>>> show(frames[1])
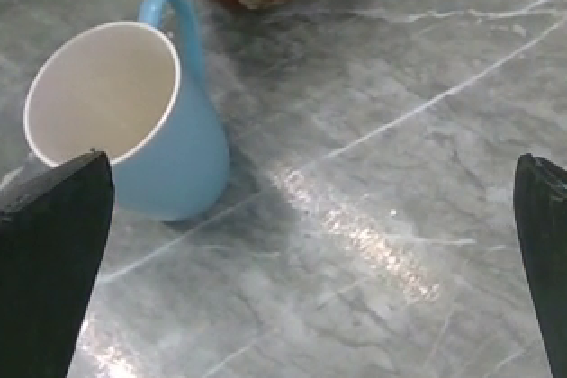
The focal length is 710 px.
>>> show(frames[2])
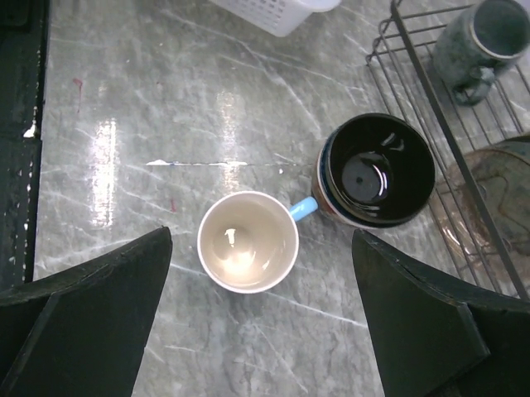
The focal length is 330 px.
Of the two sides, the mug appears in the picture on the right.
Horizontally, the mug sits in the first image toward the left.
